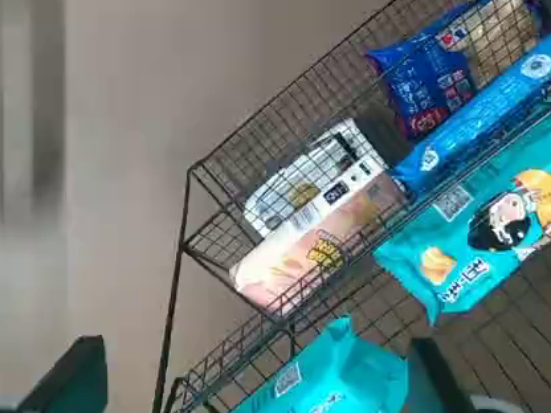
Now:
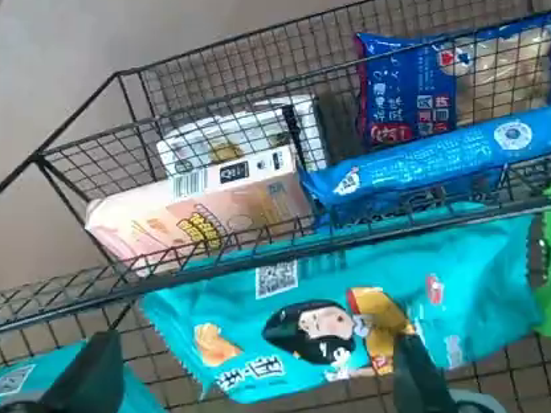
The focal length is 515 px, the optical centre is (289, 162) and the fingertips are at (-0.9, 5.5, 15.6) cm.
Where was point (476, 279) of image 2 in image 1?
out of view
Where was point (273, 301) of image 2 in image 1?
[462, 216]
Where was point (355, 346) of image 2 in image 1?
[530, 222]
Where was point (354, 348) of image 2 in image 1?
[530, 225]
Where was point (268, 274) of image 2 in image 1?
[446, 204]
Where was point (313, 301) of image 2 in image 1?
[493, 198]
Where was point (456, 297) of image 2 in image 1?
out of view
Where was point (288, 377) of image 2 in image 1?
[491, 272]
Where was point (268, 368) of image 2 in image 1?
[476, 271]
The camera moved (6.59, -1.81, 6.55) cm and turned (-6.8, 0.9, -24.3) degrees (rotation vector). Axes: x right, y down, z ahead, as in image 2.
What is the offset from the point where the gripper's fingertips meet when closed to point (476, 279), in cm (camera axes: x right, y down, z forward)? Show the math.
Match in image 1: out of view, so can't triangulate
Estimated depth ≈ 14.7 cm
Right of the camera = (x - centre x) × depth / focal length = (476 - 289) × 14.7 / 515 = 5.3 cm
Down from the camera = (y - centre y) × depth / focal length = (279 - 162) × 14.7 / 515 = 3.3 cm
From the fingertips = (right, down, depth) - fingertips = (5.3, 3.3, 14.7) - (-0.9, 5.5, 15.6) = (6.2, -2.2, -0.9) cm
Between the fingers? no
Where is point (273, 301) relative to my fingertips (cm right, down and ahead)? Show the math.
Match in image 1: (462, 216)
Lens distortion: small
Without the rotation = (462, 216) rotated by (6.8, -0.9, 24.3) degrees = (427, 220)
Disparity in x = 427 - 273 = 154 px
Pixels from centre = 427 - 289 = 138 px
Depth = (focal length × move right - pixels from centre × move ahead) / disparity = (515 × 6.59 - 138 × 6.55) / 154 = (3393.85 - 903.9) / 154 = 2489.95 / 154 = 16.2 cm
Right of the camera = (x - centre x) × depth / focal length = (273 - 289) × 16.2 / 515 = -0.5 cm
Down from the camera = (y - centre y) × depth / focal length = (301 - 162) × 16.2 / 515 = 4.4 cm
From the fingertips = (right, down, depth) - fingertips = (-0.5, 4.4, 16.2) - (-0.9, 5.5, 15.6) = (0.4, -1.1, 0.6) cm
Between the fingers? maybe
